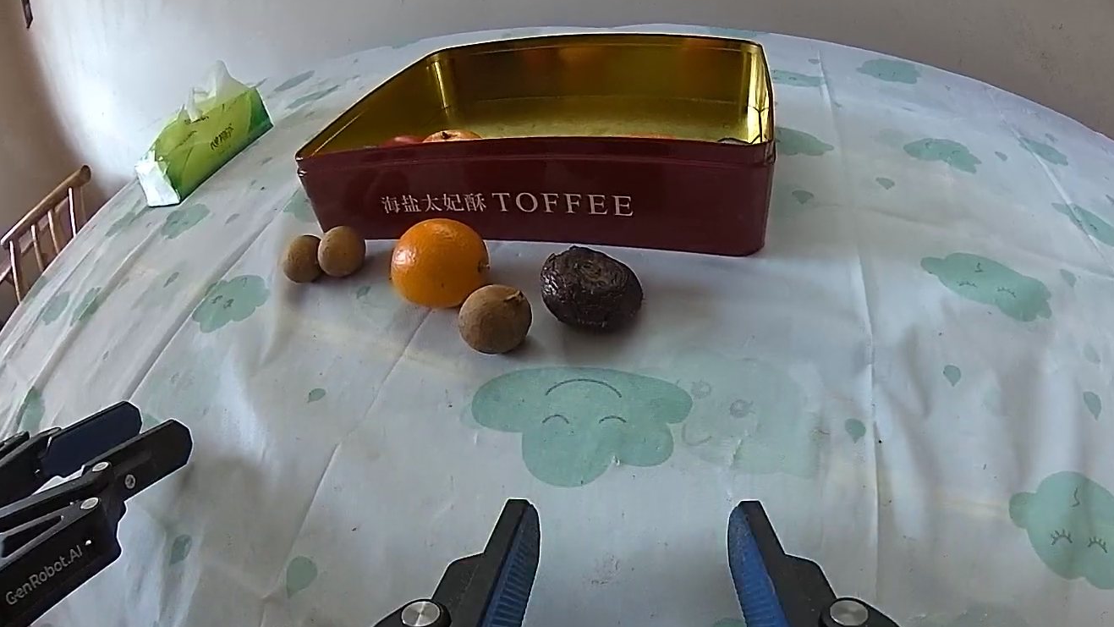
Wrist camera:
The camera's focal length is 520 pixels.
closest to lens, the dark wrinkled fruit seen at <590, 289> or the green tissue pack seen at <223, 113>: The dark wrinkled fruit
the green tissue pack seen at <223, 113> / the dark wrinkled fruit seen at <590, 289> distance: 46.6 cm
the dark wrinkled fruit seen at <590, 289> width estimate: 3.6 cm
